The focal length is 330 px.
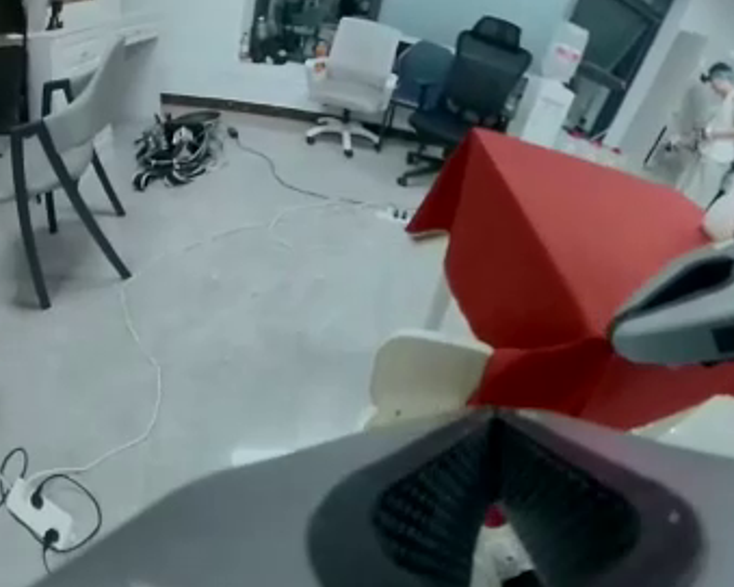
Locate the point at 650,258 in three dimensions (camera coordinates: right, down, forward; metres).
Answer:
(0.419, -0.043, 0.366)

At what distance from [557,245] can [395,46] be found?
234.7 cm

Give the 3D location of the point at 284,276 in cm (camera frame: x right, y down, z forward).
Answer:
(-32.9, -6.5, 137.0)

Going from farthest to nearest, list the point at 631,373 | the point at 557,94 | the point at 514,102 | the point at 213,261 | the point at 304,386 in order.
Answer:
the point at 514,102, the point at 557,94, the point at 213,261, the point at 304,386, the point at 631,373

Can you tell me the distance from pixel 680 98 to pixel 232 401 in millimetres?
3691

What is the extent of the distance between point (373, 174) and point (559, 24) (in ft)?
5.997

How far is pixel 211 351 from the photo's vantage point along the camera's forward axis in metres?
1.113

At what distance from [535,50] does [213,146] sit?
2.755 metres

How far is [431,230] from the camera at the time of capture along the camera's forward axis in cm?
86.5

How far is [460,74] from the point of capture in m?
1.811

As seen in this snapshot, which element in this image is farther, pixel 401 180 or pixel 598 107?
pixel 598 107

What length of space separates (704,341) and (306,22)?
322.9 cm

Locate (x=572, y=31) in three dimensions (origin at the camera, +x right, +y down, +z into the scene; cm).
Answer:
(133.1, -191.1, 157.1)

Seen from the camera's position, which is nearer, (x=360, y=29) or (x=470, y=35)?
(x=470, y=35)

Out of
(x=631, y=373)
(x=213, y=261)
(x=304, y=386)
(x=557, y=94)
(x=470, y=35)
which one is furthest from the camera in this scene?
(x=557, y=94)

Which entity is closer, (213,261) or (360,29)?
(213,261)

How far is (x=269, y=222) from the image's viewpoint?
5.228 feet

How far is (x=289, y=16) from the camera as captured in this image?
7.474ft

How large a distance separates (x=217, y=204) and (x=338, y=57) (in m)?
1.392

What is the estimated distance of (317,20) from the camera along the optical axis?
7.523ft

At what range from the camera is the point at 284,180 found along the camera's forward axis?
185.5 cm

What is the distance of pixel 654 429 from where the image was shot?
0.770 m

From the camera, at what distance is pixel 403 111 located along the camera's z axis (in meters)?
2.443
